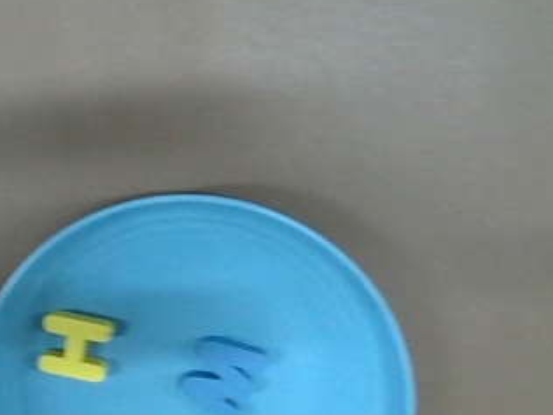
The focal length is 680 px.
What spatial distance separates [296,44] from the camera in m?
0.300

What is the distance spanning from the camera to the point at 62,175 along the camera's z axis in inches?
11.86

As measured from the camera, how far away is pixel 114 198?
0.305 m

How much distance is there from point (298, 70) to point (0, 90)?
0.134 m

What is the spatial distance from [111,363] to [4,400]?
0.053 metres

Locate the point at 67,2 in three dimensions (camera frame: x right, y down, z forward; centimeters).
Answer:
(-9.3, -9.1, 28.9)

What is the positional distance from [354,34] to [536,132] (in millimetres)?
90

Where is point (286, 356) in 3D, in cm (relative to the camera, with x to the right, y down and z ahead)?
(0.3, 6.9, 31.8)

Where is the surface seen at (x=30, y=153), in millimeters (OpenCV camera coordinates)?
(-113, -25, 298)

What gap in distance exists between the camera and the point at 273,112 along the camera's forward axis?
0.304 metres

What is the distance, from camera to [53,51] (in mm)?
292

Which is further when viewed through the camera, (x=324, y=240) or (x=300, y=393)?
(x=300, y=393)

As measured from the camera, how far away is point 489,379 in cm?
33.2

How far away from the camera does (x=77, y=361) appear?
305 mm

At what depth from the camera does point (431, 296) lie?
323 mm

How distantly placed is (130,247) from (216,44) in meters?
0.098

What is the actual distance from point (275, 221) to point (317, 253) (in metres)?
0.024

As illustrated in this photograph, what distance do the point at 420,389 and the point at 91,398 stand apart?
0.510ft

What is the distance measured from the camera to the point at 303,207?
312 mm
